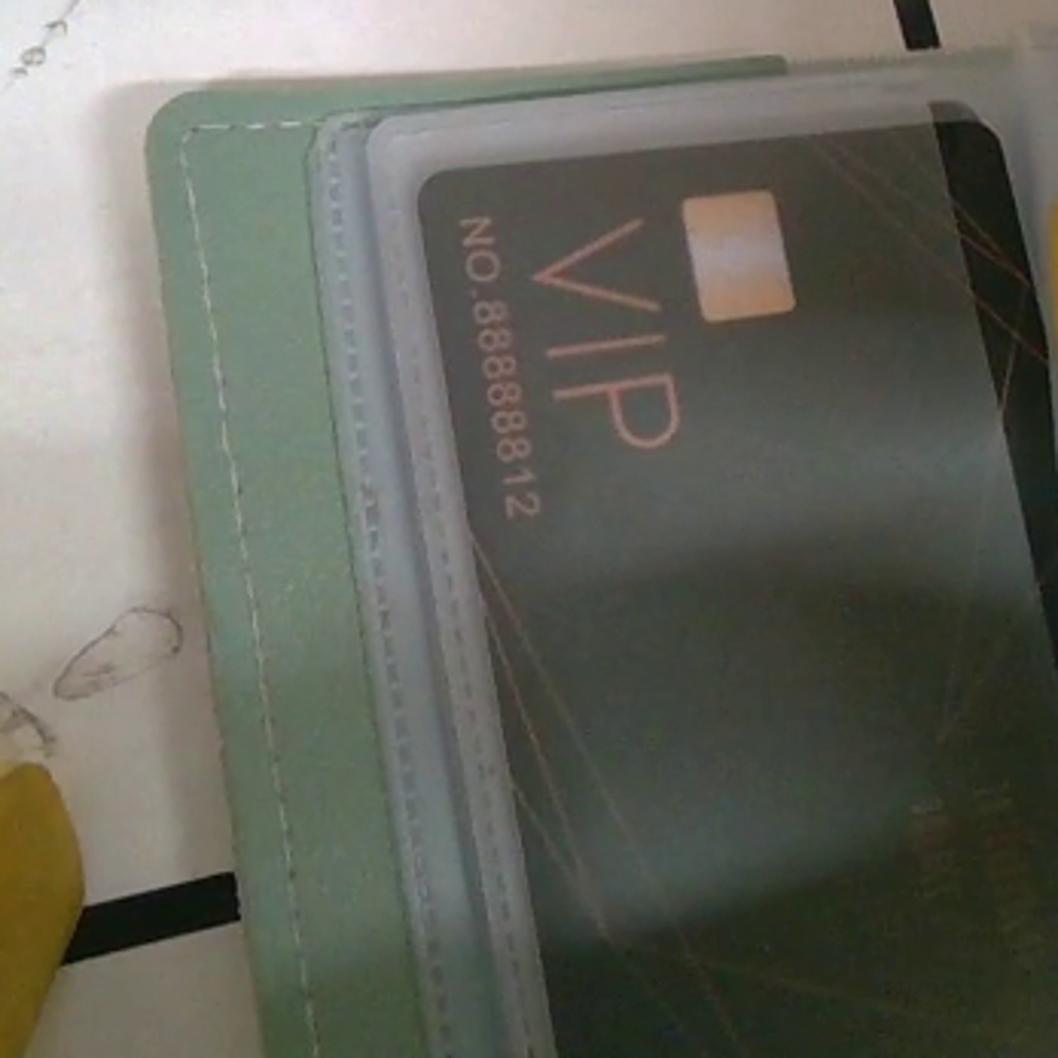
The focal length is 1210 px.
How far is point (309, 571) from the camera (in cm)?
9.5
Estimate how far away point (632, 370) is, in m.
0.101
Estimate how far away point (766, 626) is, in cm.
9.9
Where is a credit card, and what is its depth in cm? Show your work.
Position in the image: (818, 879)
Edges: (496, 682), (1042, 601)
Apparent span = √((1042 - 496)² + (682 - 601)²) = 552 px
Actual span ≈ 4.7 cm
Depth = focal length · actual span / apparent span = 1210 · 4.7 / 552 = 10.3 cm
